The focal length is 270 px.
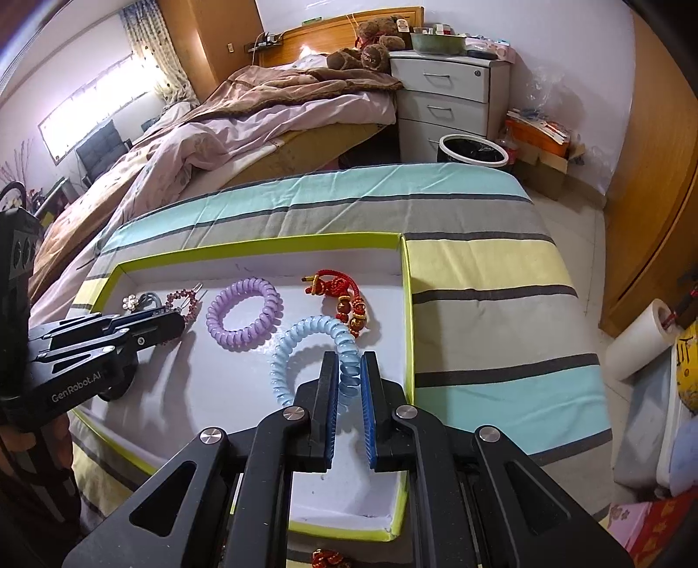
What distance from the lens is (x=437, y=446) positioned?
0.06 metres

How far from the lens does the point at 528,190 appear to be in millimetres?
966

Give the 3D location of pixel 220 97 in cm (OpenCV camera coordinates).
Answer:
(-91.7, -142.0, 139.9)

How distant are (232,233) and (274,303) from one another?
0.11 metres

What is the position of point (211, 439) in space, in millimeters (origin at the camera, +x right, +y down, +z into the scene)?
(-38, 41, 61)

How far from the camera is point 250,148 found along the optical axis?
0.67 metres

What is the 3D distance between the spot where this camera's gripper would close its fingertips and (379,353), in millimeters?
22

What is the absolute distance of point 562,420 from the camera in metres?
0.10

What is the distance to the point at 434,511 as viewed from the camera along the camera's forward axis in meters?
0.04

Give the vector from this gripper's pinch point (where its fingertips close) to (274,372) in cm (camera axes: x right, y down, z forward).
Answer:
(-4.1, 0.7, 1.1)

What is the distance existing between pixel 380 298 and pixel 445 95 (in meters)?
0.98

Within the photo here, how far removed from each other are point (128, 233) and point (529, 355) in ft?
1.59

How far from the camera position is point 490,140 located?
0.82 m

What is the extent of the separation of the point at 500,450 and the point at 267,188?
0.29 meters

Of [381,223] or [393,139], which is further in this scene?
[393,139]

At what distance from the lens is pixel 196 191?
600mm

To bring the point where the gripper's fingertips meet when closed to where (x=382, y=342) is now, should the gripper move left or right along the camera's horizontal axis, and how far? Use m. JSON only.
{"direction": "right", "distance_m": 0.019}

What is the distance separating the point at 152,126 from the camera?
1628mm

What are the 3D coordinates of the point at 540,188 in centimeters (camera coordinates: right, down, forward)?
(88.6, -48.2, 92.6)

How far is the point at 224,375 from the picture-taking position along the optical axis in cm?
14.9

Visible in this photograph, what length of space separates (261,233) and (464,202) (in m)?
0.18

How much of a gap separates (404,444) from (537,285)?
0.14 metres

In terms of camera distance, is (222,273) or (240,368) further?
(222,273)

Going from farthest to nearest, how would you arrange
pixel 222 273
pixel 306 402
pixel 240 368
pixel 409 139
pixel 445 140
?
pixel 409 139, pixel 445 140, pixel 222 273, pixel 240 368, pixel 306 402

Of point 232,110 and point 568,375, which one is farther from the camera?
point 232,110

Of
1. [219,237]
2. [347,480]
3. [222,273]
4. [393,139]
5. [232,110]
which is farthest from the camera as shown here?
[393,139]

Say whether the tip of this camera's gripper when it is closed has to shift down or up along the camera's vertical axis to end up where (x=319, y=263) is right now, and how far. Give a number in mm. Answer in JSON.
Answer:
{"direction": "up", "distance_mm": 56}
